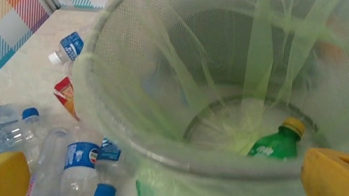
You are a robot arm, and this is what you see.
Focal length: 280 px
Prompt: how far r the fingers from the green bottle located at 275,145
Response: 12.1 in

